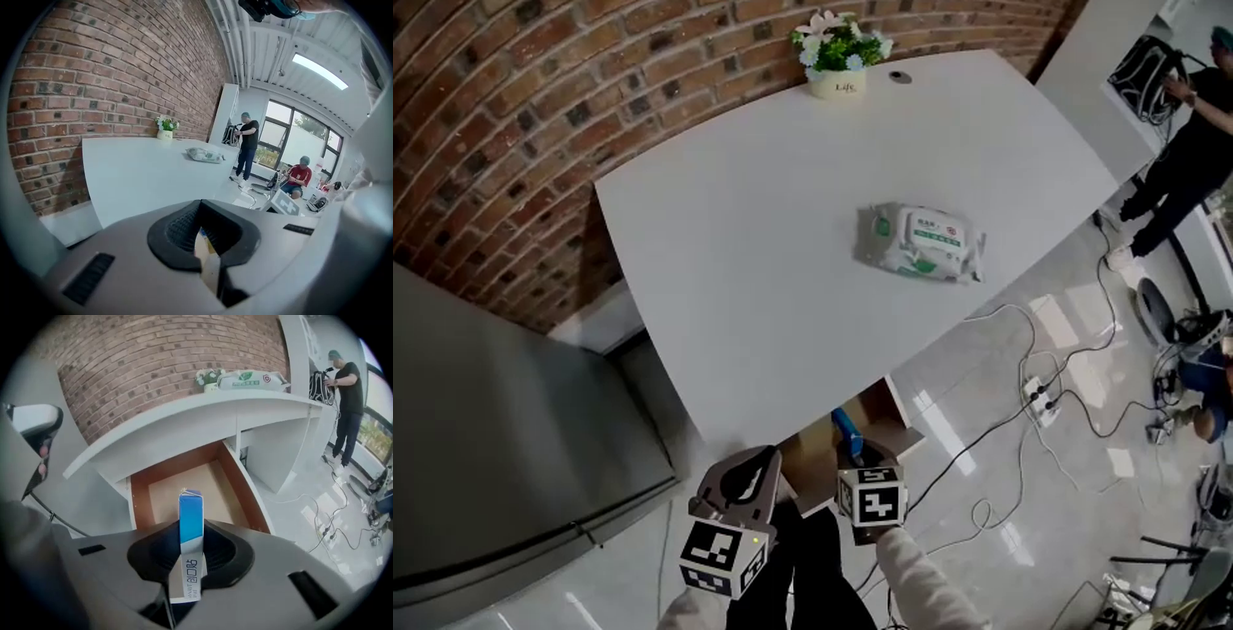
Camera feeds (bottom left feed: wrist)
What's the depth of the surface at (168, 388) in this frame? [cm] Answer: 45.6 cm
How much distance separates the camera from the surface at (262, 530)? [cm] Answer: 16.0 cm
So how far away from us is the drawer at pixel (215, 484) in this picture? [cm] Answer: 26.8 cm
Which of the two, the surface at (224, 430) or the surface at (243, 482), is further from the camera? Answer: The surface at (243, 482)
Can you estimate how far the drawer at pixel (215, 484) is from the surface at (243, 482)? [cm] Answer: 9.0 cm
